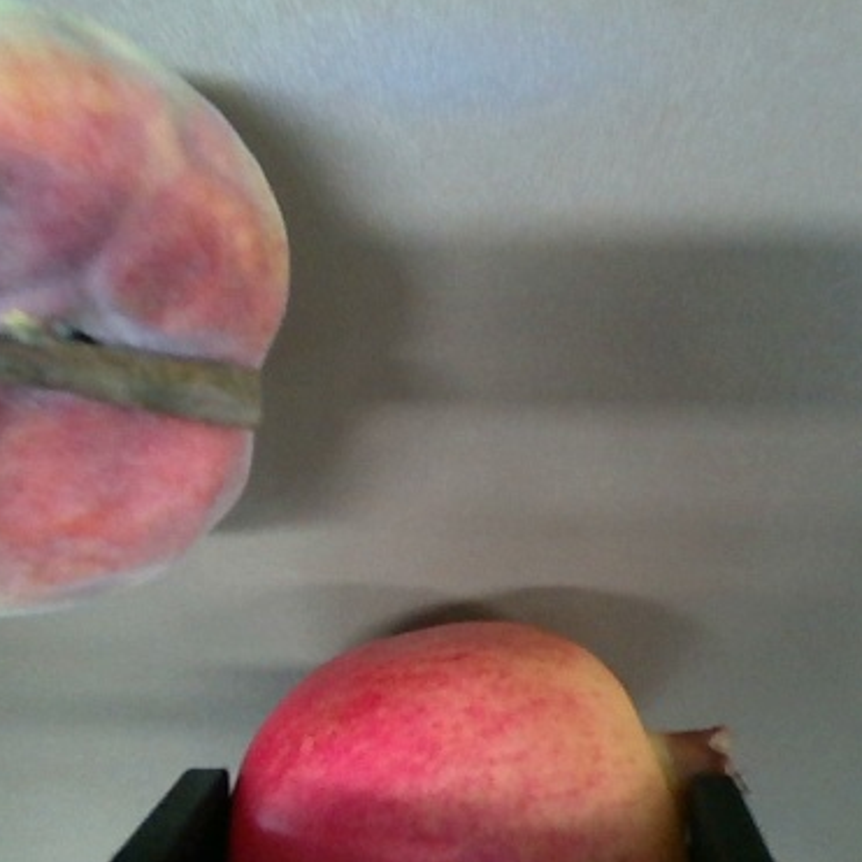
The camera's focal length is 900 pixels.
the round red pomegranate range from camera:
13 cm
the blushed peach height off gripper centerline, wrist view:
up 8 cm
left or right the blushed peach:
left
